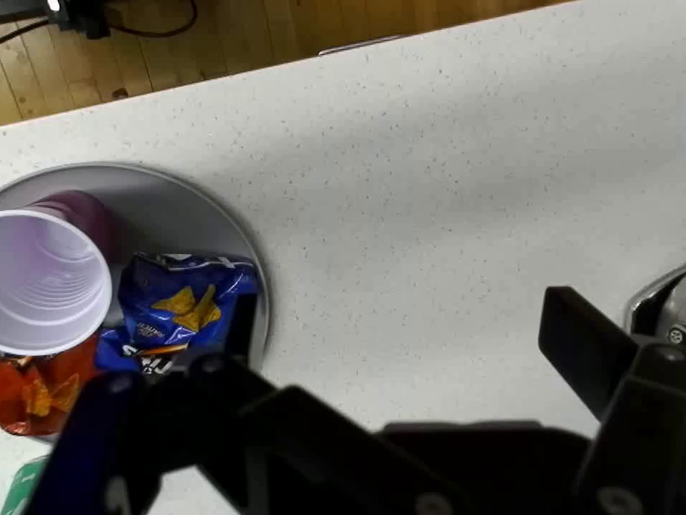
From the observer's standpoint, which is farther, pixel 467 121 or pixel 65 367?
pixel 467 121

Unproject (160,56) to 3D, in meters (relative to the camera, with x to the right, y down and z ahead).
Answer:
(-0.417, -0.460, 1.159)

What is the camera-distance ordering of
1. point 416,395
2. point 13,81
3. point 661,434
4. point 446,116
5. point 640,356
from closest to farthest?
point 661,434 < point 640,356 < point 446,116 < point 416,395 < point 13,81

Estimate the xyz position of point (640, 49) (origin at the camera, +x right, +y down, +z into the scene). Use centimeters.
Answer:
(26.4, -18.5, 48.5)

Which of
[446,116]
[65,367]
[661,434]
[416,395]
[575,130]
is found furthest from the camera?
[416,395]

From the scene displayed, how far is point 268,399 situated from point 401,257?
0.403m

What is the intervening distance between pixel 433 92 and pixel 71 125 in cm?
29.1

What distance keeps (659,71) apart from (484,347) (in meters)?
0.305

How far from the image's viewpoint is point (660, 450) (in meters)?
0.082

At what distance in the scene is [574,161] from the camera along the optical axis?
508 millimetres

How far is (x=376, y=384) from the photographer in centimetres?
53.8

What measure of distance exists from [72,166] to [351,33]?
40.63 inches

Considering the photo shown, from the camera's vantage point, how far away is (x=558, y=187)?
51.3 cm

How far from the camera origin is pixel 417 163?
18.31 inches

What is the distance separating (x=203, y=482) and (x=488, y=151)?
0.426 metres

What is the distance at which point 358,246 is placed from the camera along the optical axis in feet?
1.567

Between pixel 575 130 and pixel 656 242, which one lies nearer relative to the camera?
pixel 575 130

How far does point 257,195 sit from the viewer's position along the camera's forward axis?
43.6 centimetres

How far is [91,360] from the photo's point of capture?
1.361ft

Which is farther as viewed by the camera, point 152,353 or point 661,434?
point 152,353

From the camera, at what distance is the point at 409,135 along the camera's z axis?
1.488ft

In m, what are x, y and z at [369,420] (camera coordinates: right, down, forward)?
(0.027, 0.171, 0.554)

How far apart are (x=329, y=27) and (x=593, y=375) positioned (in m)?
1.253
